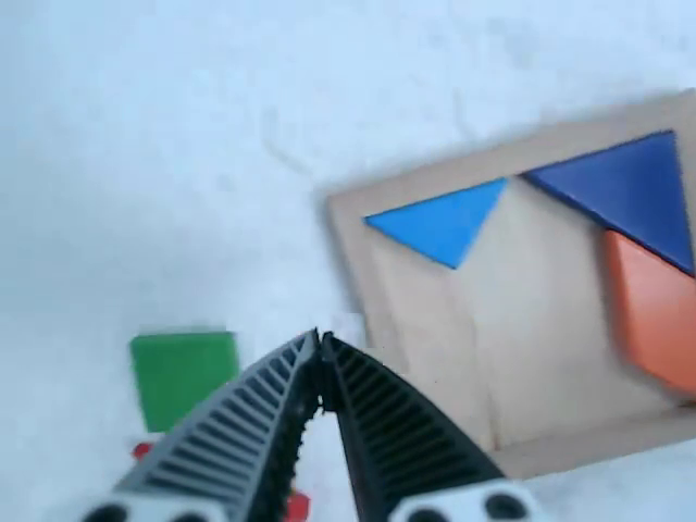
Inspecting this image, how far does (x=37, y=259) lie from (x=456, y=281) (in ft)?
0.473

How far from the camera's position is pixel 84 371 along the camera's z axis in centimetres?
17.9

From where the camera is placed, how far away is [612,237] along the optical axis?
0.163 m

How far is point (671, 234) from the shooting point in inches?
6.26

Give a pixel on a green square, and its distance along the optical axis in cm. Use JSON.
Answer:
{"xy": [182, 374], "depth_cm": 17.1}

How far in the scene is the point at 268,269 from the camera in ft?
0.559

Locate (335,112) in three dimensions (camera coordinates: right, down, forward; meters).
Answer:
(-0.004, -0.048, 0.157)

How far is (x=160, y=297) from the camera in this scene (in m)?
0.172

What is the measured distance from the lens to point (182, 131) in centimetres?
15.9

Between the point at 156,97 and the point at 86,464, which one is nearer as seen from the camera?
the point at 156,97

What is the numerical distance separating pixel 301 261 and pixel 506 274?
7.1cm

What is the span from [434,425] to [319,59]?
0.376 ft

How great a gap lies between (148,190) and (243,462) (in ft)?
0.360

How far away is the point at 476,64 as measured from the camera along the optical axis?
0.154 m

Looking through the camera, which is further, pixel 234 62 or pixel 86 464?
pixel 86 464

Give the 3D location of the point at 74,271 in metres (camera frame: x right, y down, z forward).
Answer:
(-0.094, 0.003, 0.170)

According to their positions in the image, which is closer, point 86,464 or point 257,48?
point 257,48

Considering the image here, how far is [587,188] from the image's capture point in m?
0.156
